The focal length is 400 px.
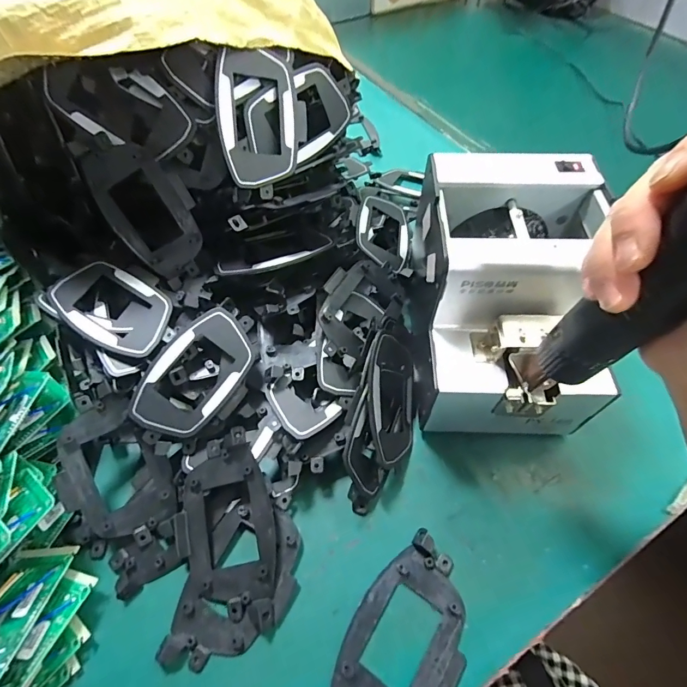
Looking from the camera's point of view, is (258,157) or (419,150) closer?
(258,157)

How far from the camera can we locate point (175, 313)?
0.329m

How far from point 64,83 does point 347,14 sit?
2.499 ft

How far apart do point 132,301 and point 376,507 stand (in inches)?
10.22

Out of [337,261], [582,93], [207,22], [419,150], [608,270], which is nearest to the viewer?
[608,270]

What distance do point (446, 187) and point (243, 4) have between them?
19.6 centimetres

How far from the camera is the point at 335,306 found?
0.336m

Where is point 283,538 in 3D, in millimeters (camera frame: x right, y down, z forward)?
(-44, 141, 293)

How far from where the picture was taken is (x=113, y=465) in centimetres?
32.9

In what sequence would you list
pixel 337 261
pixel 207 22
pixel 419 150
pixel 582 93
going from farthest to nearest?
pixel 582 93
pixel 419 150
pixel 337 261
pixel 207 22

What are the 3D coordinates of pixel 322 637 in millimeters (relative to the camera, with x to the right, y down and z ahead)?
(-14, 195, 268)

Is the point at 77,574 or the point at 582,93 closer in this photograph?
the point at 77,574

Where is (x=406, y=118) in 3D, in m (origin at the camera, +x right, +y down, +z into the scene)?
(0.097, -0.347, 0.621)

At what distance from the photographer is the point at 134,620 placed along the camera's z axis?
0.274 metres

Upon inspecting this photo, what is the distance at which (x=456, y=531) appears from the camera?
0.987 ft

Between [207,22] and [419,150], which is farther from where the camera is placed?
[419,150]

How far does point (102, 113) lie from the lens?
29.6cm

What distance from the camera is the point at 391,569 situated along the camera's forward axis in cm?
28.7

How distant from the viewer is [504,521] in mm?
306

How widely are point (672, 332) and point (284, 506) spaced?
0.260 metres

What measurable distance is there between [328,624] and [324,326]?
0.210 metres

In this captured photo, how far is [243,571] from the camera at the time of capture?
0.281 m

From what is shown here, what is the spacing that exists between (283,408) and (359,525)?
0.105m
